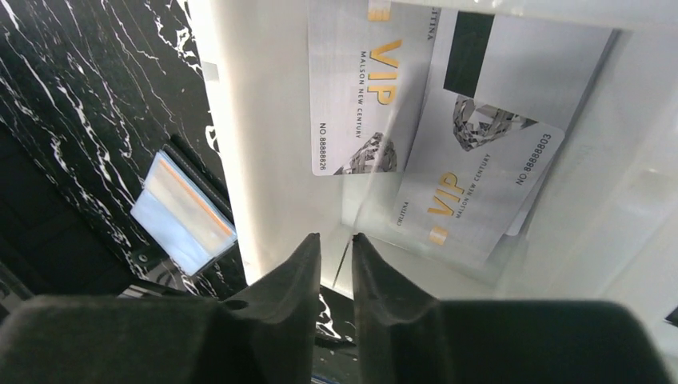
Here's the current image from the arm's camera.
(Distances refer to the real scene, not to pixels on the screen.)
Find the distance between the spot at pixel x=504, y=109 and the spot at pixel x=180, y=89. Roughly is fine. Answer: 8 inches
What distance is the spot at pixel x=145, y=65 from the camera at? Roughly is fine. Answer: 10 inches
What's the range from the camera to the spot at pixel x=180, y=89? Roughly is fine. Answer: 9 inches
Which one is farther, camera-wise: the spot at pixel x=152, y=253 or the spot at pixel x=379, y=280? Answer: the spot at pixel x=152, y=253
